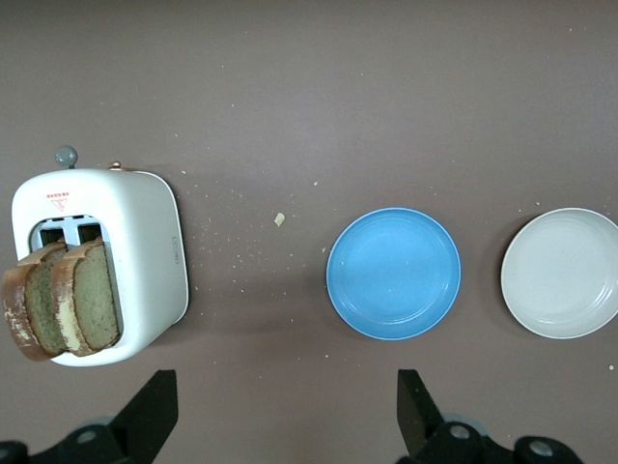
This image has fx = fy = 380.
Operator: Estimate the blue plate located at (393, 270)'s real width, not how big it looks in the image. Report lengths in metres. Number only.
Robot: 0.198
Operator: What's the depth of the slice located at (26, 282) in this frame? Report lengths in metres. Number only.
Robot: 0.344
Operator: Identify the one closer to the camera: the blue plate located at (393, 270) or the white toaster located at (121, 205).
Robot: white toaster
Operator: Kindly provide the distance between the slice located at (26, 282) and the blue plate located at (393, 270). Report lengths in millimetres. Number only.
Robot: 446
